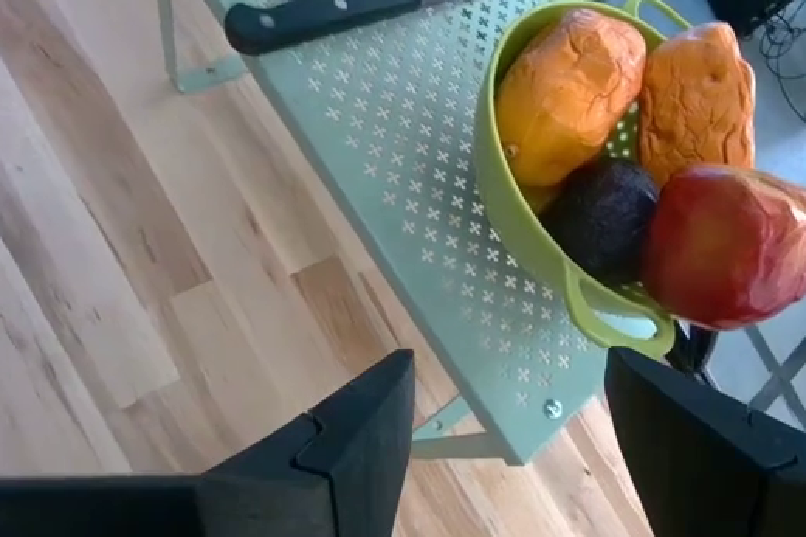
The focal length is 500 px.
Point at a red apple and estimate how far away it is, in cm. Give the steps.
Pixel: (732, 249)
Opposite edges: (714, 327), (753, 171)
Span in the image = sqrt((753 - 714)**2 + (327 - 171)**2) = 161 px
Actual span ~ 5.6 cm
Distance from the camera = focal length * actual span / span in the image = 500 * 5.6 / 161 = 17.4 cm
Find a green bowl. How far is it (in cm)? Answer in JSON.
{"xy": [591, 297], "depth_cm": 18.7}
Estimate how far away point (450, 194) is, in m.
0.255
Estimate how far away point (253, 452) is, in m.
0.062
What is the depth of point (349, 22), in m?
0.250
